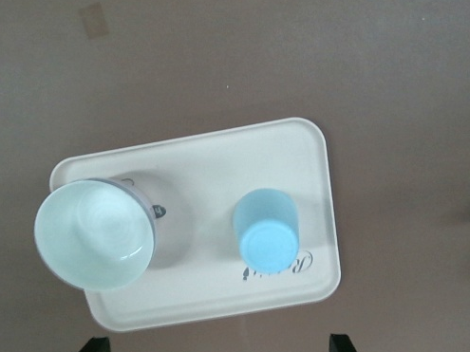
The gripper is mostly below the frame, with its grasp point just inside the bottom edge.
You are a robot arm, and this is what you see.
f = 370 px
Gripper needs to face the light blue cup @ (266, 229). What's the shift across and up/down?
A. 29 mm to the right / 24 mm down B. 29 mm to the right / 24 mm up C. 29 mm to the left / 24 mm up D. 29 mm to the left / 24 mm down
B
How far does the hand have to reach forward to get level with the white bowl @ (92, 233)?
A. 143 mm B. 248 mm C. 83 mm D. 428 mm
B
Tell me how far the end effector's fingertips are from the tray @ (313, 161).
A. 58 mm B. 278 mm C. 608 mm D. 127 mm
B
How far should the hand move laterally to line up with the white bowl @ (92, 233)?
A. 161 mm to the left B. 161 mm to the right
A
